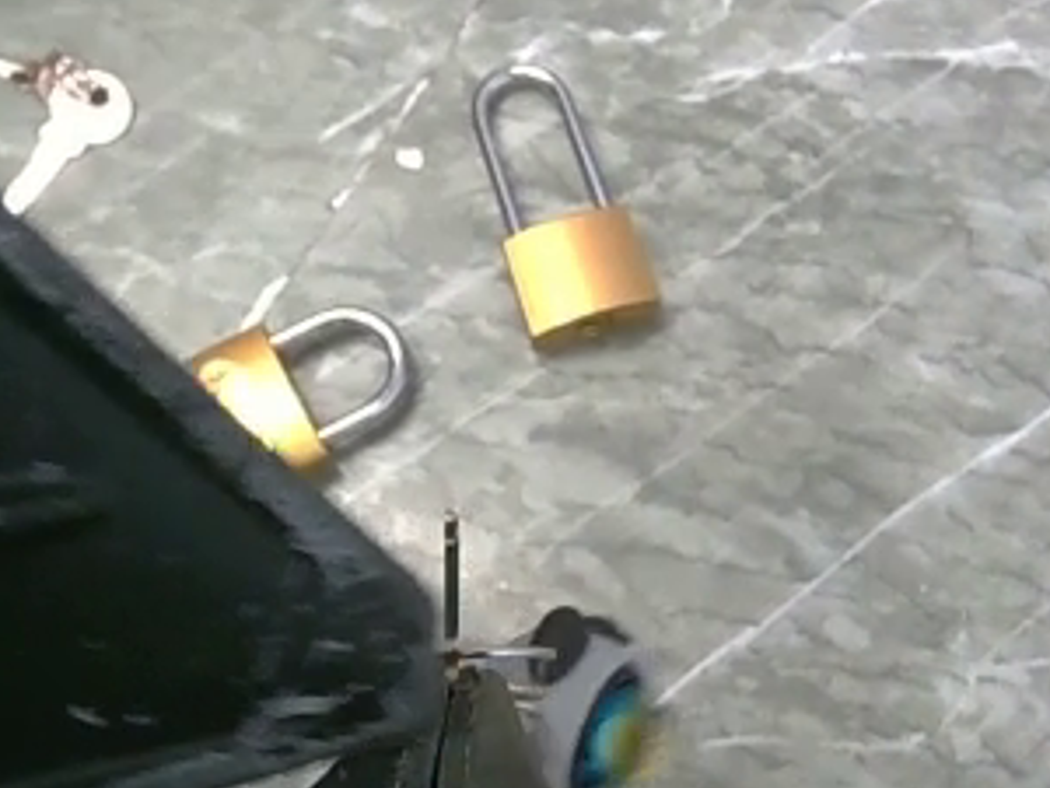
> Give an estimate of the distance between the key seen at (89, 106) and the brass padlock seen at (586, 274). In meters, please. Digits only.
0.138
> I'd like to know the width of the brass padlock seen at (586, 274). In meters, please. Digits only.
0.026
